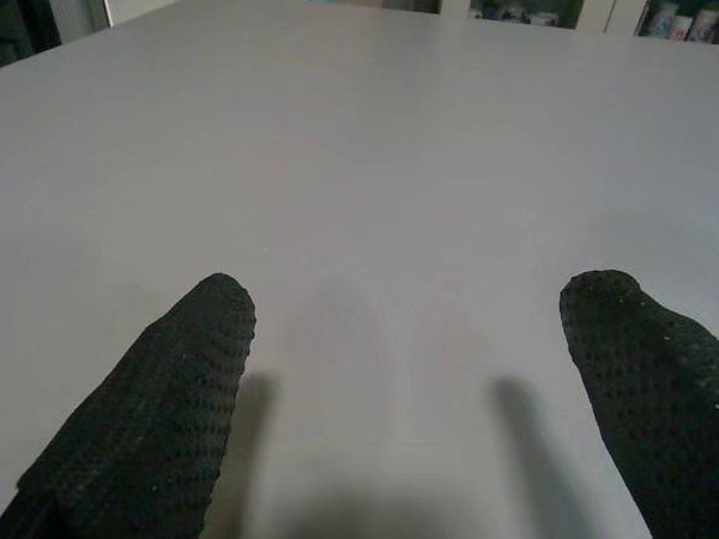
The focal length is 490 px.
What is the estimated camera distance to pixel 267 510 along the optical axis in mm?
112

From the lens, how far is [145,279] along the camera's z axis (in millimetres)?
170

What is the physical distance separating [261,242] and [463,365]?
9.2 cm

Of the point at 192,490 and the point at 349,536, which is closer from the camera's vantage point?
the point at 192,490

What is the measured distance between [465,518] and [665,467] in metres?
0.057

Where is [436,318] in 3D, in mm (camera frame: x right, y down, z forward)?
(26, 16, 164)

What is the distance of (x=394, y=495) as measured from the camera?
0.381 ft

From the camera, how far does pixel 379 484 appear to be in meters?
0.118

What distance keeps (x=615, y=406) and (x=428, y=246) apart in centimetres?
12.2

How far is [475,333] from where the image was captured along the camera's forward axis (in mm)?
160

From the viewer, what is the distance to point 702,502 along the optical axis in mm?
61

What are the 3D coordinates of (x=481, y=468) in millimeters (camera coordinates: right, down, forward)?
(31, 51, 123)

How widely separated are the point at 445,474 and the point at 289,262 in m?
0.095

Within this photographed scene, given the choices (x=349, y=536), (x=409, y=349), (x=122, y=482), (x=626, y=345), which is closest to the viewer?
(x=122, y=482)

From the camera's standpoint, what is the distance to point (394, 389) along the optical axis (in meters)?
0.141

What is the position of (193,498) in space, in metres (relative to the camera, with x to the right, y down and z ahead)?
(-0.024, 0.033, 0.070)

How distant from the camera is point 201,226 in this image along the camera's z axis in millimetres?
197

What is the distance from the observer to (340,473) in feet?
0.393

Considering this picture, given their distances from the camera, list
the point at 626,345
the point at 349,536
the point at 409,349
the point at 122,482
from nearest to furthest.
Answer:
the point at 122,482
the point at 626,345
the point at 349,536
the point at 409,349

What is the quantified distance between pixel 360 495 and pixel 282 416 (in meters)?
0.030

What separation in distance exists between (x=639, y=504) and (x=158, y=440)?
0.236ft

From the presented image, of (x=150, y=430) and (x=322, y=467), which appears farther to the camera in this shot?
(x=322, y=467)

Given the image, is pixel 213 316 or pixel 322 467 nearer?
pixel 213 316
